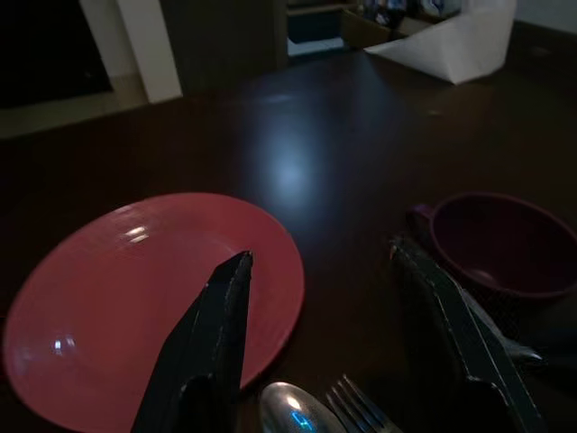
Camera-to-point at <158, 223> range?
332 millimeters
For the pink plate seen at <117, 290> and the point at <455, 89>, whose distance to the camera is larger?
the point at <455, 89>
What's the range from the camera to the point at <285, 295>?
262 millimeters
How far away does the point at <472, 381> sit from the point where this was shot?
65 millimeters
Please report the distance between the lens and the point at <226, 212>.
332 millimeters
